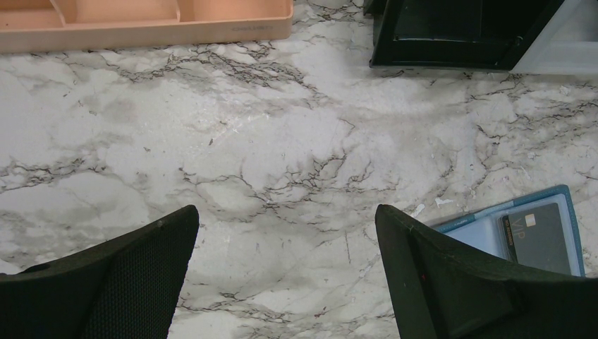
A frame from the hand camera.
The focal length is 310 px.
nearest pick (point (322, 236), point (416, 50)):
point (416, 50)
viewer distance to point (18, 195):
26.1 cm
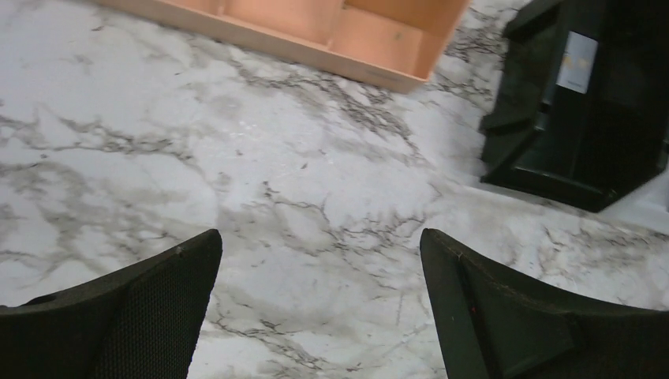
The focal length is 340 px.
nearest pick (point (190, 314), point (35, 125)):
point (190, 314)
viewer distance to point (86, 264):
27.2 cm
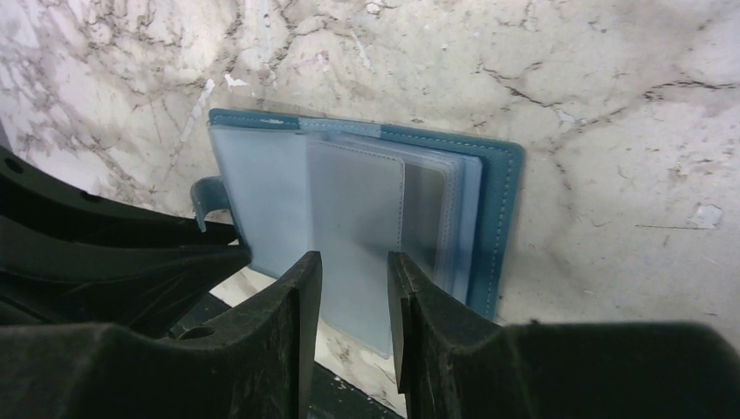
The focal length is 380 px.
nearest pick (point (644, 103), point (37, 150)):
point (644, 103)
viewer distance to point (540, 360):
3.2 cm
